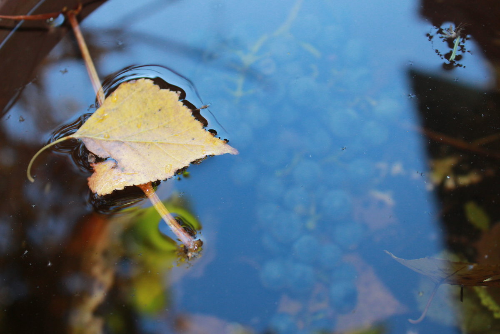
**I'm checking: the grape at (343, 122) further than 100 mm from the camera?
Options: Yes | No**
Yes

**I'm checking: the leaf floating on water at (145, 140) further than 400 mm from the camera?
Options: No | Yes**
No

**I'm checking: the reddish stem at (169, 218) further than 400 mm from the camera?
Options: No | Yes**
No

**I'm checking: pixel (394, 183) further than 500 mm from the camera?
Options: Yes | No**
No

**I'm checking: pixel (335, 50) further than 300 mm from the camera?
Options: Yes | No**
No

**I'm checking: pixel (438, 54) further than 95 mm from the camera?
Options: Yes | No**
Yes

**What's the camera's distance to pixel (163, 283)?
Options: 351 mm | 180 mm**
180 mm

